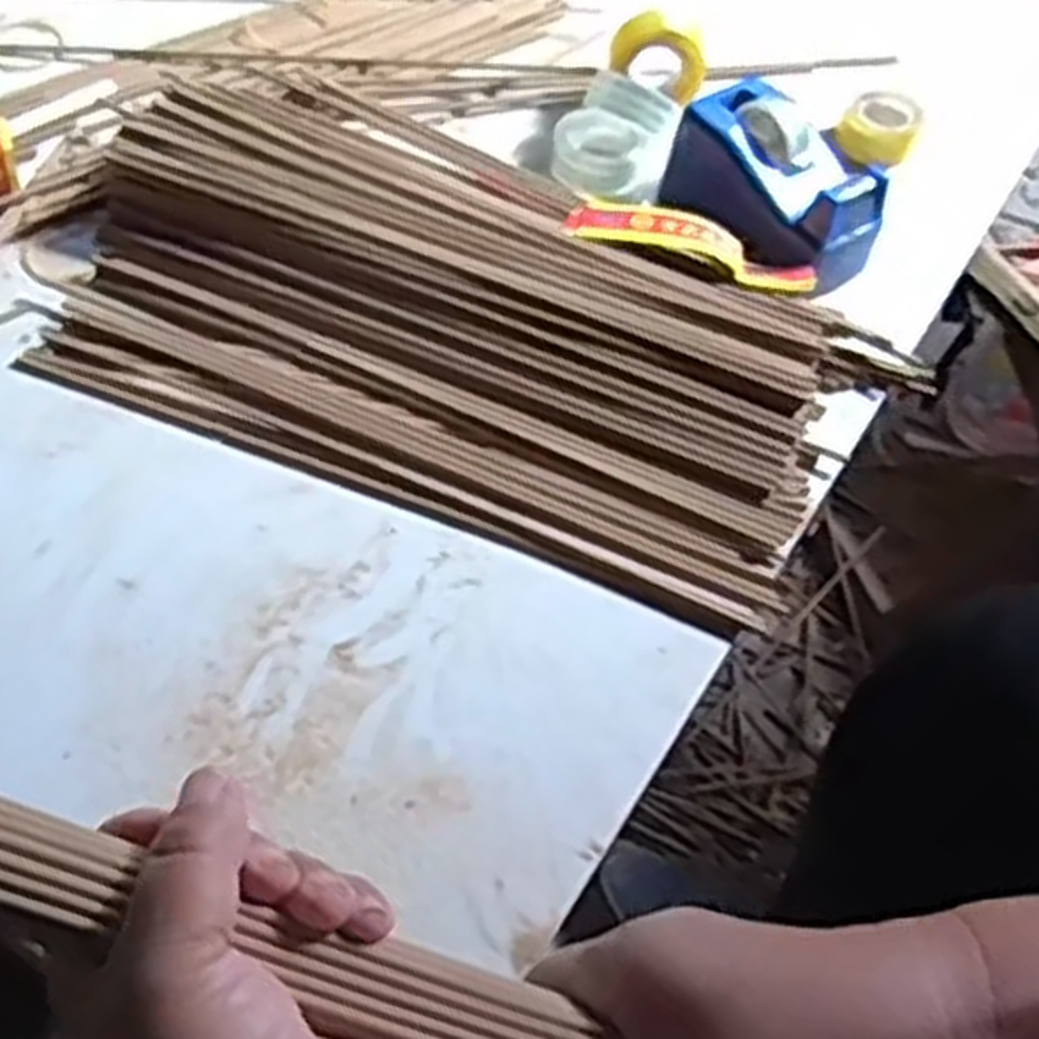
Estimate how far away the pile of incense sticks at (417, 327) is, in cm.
56.2
